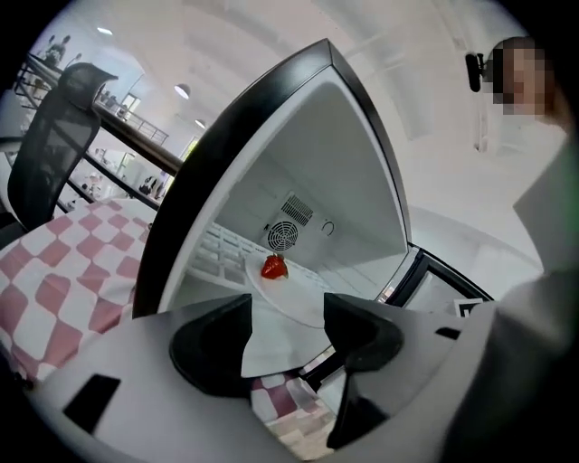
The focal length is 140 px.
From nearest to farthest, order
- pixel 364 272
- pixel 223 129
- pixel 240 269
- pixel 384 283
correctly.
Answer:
1. pixel 223 129
2. pixel 240 269
3. pixel 384 283
4. pixel 364 272

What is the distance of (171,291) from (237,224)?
218 mm

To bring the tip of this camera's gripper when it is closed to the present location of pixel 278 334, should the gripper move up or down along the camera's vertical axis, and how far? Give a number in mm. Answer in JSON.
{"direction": "down", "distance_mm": 254}

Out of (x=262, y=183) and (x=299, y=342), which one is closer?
(x=262, y=183)

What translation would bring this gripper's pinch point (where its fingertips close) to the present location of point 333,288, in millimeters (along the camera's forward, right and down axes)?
(244, 116, 109)

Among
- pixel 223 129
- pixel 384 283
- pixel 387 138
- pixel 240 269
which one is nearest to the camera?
pixel 223 129

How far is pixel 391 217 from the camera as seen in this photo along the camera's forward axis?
185mm

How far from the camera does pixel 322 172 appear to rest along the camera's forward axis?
0.210 metres

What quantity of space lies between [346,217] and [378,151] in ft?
0.799

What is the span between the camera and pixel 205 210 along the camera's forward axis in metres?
0.066

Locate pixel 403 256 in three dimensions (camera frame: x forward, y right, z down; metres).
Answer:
(0.263, 0.271, 0.061)

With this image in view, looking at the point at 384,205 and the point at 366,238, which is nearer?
the point at 384,205

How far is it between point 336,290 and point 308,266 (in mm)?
118

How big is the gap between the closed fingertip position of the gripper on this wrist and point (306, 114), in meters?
0.169

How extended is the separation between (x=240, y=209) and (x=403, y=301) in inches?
15.89

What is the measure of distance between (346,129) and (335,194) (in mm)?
165

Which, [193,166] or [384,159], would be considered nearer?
[193,166]

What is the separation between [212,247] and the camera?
16.5 cm

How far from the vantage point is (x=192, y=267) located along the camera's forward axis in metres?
0.107

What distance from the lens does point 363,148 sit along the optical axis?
0.111 m

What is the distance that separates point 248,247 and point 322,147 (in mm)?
205

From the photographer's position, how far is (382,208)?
183 millimetres

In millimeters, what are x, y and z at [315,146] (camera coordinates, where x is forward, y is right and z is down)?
(156, 34, -108)

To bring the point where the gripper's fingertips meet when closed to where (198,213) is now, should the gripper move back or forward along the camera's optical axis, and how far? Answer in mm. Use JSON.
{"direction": "back", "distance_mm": 44}

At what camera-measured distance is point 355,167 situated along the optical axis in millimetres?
145

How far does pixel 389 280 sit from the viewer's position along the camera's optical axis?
0.265 m

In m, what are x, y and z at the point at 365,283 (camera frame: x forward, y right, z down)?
(0.301, 0.189, 0.132)
